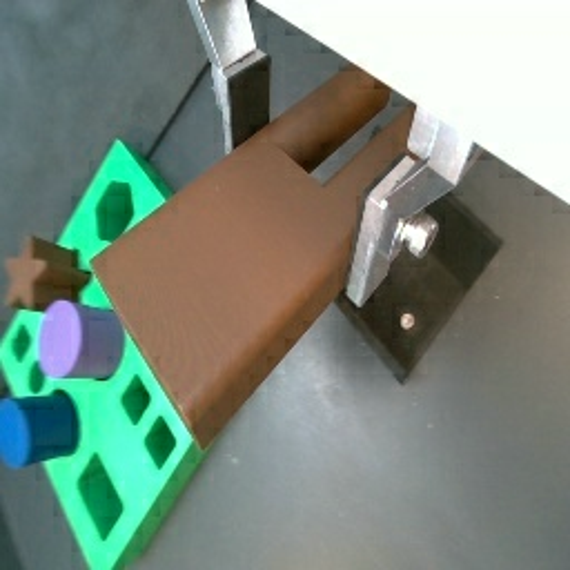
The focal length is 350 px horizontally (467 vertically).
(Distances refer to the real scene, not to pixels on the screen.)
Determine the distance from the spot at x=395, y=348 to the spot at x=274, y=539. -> approximately 0.167m
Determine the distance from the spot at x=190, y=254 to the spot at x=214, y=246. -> approximately 0.009m
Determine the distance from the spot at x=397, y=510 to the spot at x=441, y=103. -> approximately 0.276m
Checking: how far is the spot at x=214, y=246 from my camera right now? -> approximately 0.127m
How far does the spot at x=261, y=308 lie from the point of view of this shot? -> approximately 0.118m
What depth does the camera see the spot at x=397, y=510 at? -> approximately 0.281m
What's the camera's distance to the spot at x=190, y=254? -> approximately 0.125m
